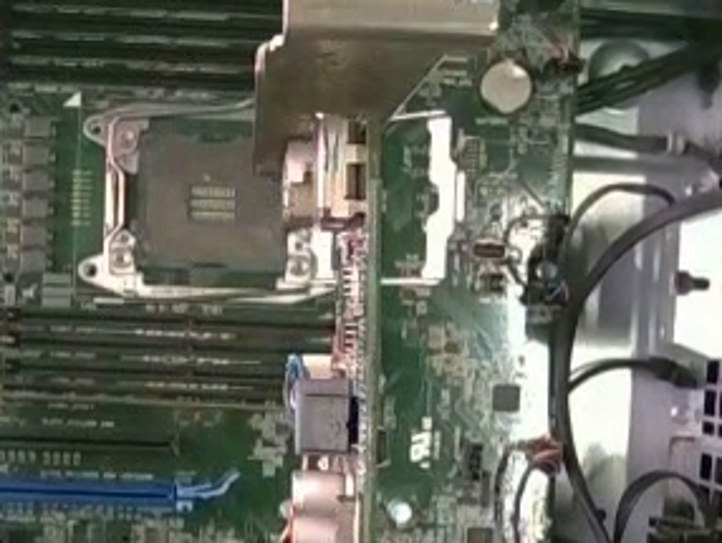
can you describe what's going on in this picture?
it's a close view of a green circuit board inside a computer, with a processor socket on the left and rows of long slots above and below it. another board stands upright across the middle with a metal bracket at the top. black cables run along the metal case on the right.
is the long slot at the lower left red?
no, that slot is blue.
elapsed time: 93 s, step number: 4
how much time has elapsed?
93 seconds have elapsed.
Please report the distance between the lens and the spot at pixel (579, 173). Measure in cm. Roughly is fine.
42
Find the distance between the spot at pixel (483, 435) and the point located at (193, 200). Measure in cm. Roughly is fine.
15
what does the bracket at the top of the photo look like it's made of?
bare, silvery metal
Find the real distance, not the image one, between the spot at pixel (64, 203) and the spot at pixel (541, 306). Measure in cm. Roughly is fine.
19
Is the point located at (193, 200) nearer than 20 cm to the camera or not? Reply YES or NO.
NO.
